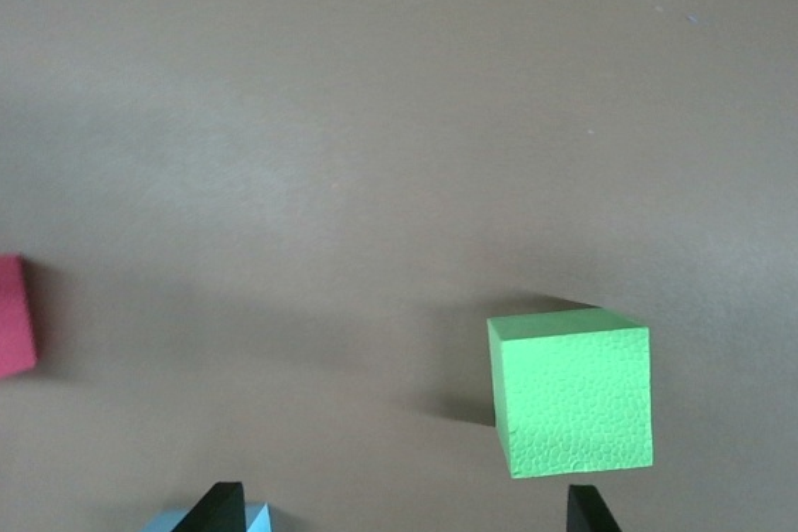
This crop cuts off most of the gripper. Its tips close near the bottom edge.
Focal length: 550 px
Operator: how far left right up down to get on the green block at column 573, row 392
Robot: right by 0.065 m, up by 0.022 m
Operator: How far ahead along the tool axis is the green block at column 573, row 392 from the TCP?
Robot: approximately 0.063 m
